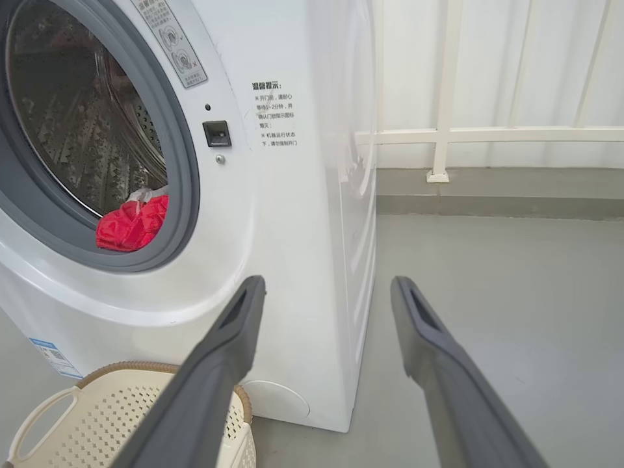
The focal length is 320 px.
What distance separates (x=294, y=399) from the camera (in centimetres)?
42.1

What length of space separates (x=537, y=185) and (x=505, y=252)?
0.298 metres

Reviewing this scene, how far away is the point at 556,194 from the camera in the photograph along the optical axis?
86.3 centimetres

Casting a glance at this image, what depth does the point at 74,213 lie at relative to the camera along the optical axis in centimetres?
44.6

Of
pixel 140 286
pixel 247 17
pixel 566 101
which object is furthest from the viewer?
pixel 566 101

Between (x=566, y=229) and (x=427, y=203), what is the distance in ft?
1.186

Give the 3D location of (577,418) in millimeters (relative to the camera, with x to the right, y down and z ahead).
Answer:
(383, 267, 436)

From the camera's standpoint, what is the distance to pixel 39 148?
43.1 cm

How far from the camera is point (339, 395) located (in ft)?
1.280

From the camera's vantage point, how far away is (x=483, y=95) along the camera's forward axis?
895mm

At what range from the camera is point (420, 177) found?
102.3 centimetres

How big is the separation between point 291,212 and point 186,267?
169mm

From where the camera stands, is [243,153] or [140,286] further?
[140,286]

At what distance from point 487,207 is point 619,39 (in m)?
0.532

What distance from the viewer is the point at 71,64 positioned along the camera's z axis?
510 mm

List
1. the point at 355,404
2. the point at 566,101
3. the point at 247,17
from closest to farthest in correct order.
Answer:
the point at 247,17, the point at 355,404, the point at 566,101

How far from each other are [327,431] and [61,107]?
659mm

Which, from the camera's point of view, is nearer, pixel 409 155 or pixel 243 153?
pixel 243 153

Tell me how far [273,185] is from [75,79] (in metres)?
0.512

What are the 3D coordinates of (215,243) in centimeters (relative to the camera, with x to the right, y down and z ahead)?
(-10.1, 1.0, 33.1)

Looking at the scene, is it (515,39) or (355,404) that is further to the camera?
(515,39)

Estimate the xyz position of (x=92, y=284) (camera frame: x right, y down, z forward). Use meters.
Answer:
(-0.298, 0.068, 0.427)

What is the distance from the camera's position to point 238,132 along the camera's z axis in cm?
25.7
